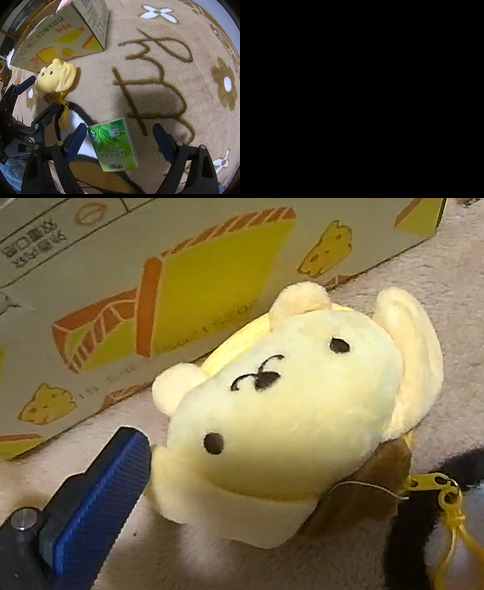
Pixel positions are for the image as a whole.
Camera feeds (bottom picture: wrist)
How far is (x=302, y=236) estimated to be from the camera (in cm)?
12.4

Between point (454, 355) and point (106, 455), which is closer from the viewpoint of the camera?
point (106, 455)

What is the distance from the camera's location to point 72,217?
81 millimetres

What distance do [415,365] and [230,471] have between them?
6.9 centimetres

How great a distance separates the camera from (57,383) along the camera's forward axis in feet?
0.442

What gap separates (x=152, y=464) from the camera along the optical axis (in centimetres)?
12.0

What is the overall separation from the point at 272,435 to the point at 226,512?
27 millimetres

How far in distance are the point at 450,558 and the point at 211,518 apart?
0.084 meters

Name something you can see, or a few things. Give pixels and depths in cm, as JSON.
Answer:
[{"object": "open cardboard box", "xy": [195, 227], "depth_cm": 10.1}]

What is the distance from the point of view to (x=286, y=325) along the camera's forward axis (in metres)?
0.126

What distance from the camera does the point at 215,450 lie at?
4.48 inches

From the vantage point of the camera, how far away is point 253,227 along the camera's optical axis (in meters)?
0.111

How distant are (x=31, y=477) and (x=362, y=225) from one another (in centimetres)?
18.0

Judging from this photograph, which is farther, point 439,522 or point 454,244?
point 454,244

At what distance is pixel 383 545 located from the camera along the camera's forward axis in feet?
0.431

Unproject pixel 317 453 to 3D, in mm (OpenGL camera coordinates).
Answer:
(21, -17, -114)

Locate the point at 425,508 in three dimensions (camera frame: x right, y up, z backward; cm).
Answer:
(6.3, -4.4, -13.2)

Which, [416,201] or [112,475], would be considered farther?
[416,201]
